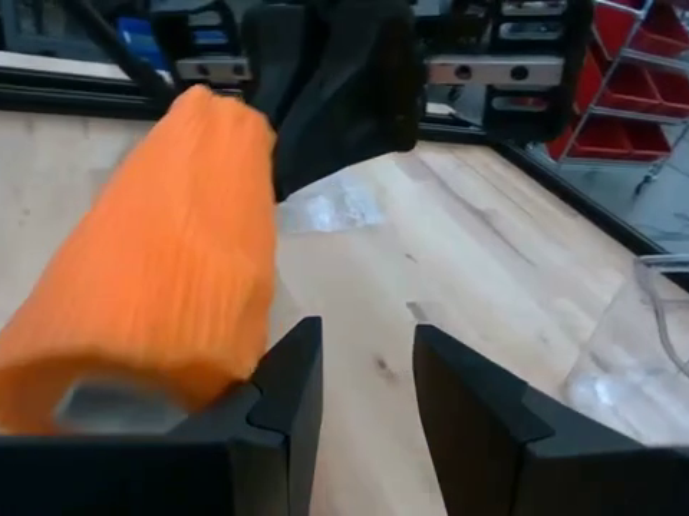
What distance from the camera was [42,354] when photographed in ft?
0.216

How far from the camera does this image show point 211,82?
8.72 inches

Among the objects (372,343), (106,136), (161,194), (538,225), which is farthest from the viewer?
(538,225)

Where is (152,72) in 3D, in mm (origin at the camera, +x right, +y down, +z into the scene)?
(-210, -203, 499)

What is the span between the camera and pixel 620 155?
3.134 meters

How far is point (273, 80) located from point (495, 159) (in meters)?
0.607

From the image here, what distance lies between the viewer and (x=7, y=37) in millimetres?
1866

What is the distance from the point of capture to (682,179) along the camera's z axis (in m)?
3.946

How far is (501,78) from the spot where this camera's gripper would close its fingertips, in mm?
121

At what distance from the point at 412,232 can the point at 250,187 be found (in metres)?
0.367

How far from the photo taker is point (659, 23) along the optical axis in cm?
260.9

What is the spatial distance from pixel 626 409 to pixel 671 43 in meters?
3.186

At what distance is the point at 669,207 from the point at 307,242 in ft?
12.532

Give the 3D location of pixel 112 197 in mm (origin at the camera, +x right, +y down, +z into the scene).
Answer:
(-47, -12, 93)

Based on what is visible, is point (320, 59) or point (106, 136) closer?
point (320, 59)

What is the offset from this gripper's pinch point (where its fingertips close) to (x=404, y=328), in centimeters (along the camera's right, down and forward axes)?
(3.7, 3.4, 23.9)

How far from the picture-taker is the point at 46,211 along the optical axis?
347 millimetres

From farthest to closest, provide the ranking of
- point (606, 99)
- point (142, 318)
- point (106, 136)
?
point (606, 99) → point (106, 136) → point (142, 318)

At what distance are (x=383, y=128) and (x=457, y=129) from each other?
57.9 centimetres

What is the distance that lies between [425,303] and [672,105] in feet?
11.381

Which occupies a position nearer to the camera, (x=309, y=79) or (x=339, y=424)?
(x=309, y=79)

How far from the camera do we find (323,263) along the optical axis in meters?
0.389

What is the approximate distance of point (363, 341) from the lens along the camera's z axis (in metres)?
0.326

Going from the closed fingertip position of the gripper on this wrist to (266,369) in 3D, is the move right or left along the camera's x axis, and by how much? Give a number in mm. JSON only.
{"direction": "left", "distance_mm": 20}

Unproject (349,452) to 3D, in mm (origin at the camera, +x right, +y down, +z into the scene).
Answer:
(3, 107, 254)

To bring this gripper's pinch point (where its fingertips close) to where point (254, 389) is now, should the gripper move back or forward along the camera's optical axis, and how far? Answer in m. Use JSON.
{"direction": "back", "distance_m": 0.039}

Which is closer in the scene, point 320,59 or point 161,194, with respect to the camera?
point 161,194
